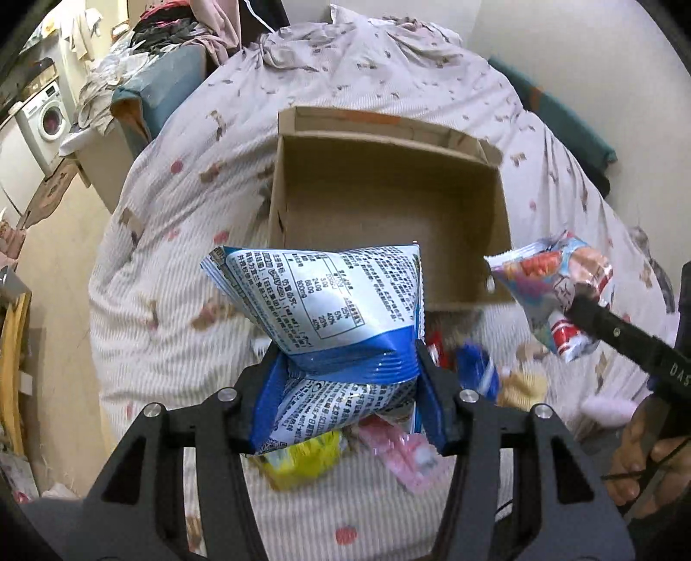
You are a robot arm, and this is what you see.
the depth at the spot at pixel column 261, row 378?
That's 8.3 cm.
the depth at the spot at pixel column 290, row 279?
That's 8.5 cm.
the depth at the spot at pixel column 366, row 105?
That's 57.0 cm.
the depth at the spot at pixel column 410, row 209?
That's 37.4 cm.
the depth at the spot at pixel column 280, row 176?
That's 27.6 cm.
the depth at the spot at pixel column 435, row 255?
That's 36.6 cm.
